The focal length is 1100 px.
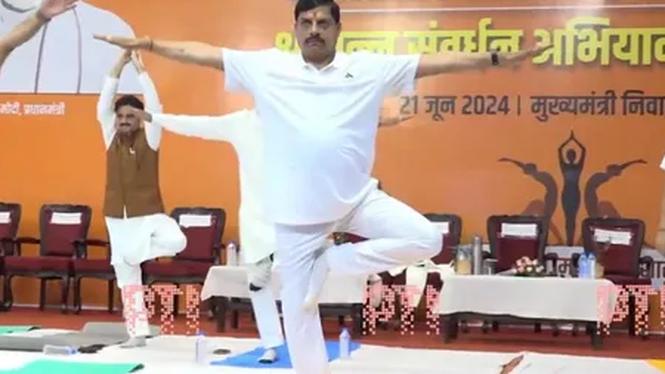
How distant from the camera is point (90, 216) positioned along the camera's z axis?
35.6ft

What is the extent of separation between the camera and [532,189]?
33.9 ft

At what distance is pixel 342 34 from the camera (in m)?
10.8

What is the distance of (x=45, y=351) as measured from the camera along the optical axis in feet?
22.9

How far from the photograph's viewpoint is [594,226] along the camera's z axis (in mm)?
9877

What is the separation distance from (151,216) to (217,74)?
373cm

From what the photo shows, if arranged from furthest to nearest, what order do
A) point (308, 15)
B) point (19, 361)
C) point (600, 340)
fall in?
point (600, 340) > point (19, 361) > point (308, 15)

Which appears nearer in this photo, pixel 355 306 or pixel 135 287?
pixel 135 287

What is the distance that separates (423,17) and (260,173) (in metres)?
4.47

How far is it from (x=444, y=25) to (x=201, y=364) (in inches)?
200

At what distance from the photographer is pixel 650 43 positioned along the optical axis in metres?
10.2

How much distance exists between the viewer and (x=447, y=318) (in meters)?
8.88

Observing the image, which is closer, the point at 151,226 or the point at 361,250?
the point at 361,250

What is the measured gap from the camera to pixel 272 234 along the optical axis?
22.1 ft

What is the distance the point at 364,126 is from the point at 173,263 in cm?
559

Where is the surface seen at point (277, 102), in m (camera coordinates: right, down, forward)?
(-0.23, -0.35, 4.55)

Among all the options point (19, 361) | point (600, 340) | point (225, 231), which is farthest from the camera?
point (225, 231)

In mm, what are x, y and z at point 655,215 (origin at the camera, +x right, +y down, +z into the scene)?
(2925, 255, 10146)

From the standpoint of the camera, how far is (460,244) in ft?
33.0

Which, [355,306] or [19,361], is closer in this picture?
[19,361]

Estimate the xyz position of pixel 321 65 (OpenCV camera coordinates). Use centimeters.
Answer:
(-5, -50, 458)

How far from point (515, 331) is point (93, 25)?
17.0ft

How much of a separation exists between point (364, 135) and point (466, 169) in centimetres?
608
